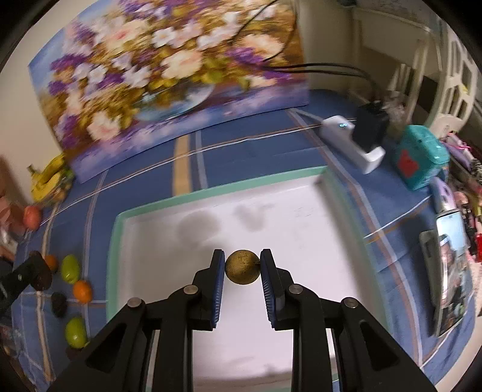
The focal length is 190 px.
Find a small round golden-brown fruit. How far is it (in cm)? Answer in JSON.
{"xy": [242, 267], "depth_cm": 12.3}
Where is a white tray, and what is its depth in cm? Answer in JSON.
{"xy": [301, 229], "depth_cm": 20.4}
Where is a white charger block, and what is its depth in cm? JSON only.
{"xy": [351, 144], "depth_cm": 23.6}
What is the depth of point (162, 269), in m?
0.202
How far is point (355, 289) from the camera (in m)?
0.156
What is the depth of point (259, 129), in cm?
31.7
